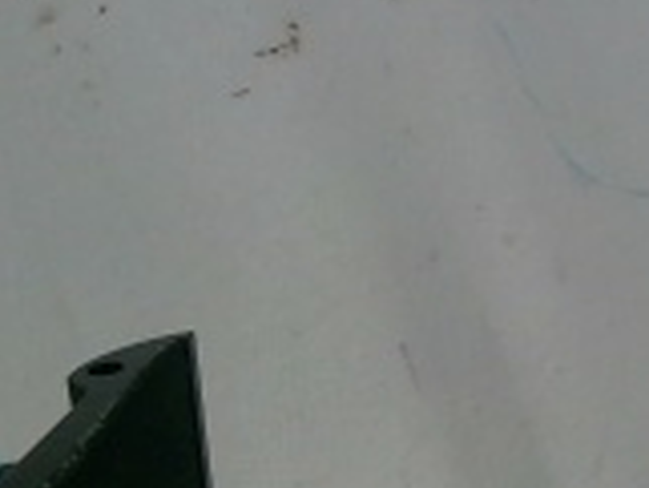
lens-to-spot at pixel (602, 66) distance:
25.1 cm
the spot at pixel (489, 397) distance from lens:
24.0 cm
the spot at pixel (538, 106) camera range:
25.1 cm
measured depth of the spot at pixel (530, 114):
25.0 cm
